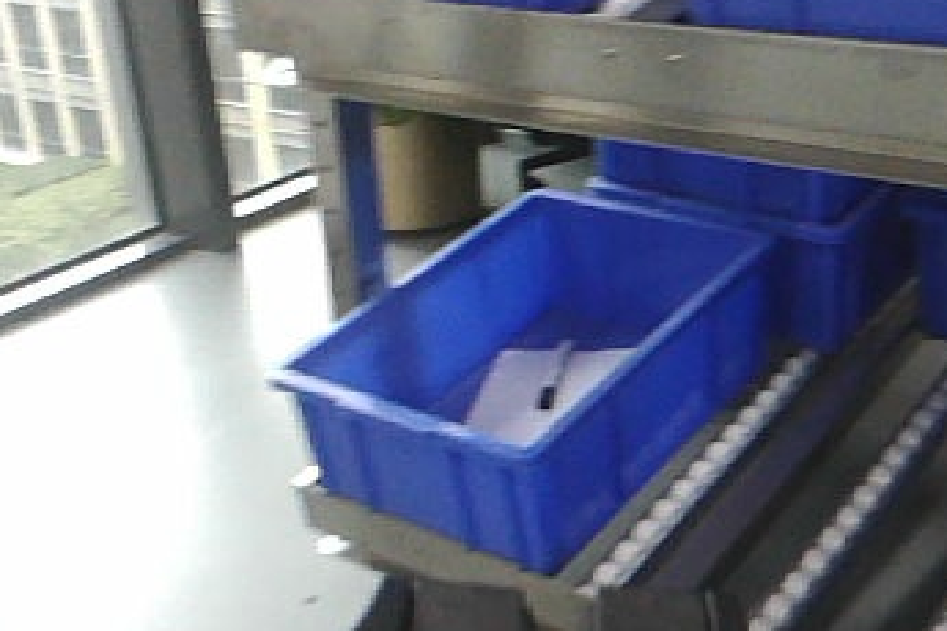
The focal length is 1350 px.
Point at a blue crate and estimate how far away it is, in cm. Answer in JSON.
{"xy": [558, 270], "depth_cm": 170.3}
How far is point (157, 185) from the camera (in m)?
2.540
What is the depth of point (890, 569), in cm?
160.3
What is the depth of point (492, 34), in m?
1.123
